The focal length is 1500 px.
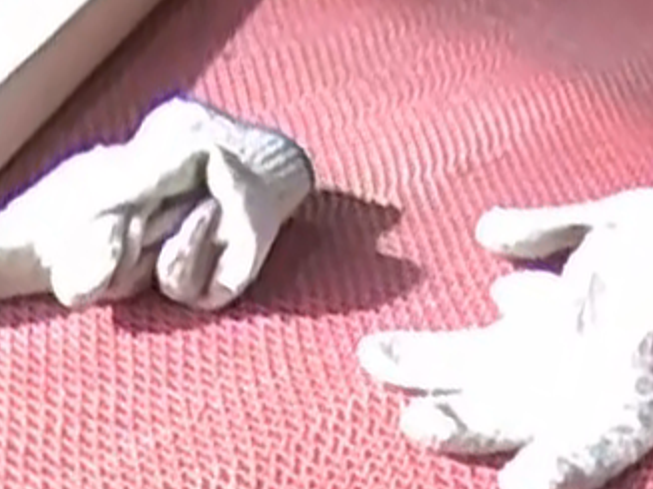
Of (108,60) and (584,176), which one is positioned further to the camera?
(108,60)

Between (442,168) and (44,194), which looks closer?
(44,194)

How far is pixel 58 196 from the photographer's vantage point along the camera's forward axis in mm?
517

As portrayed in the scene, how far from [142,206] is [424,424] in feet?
0.391

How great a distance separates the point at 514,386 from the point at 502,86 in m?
0.210

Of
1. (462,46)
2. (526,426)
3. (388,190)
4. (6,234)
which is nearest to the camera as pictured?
(526,426)

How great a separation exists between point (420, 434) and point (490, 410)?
2.3 centimetres

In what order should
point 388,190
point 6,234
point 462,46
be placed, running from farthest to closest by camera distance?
point 462,46
point 388,190
point 6,234

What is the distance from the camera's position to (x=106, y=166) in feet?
1.726

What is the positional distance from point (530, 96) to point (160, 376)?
22.9 centimetres

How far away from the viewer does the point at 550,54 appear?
673 millimetres

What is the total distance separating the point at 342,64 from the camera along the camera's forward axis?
664mm

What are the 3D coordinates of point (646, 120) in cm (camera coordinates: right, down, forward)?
(13.5, -5.3, 62.9)

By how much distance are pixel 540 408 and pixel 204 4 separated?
0.310 m

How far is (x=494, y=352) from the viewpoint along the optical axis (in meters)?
0.494

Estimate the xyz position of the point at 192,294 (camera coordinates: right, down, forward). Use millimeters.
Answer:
(-45, 17, 516)

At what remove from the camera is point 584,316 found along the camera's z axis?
1.616 feet

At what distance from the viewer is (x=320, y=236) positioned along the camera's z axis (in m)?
0.557

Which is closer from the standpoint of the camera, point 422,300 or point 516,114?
point 422,300

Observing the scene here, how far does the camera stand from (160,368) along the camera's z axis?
0.501 m

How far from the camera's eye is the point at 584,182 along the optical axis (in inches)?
23.43

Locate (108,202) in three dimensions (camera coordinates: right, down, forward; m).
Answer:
(-0.072, -0.014, 0.511)

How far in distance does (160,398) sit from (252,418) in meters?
0.031
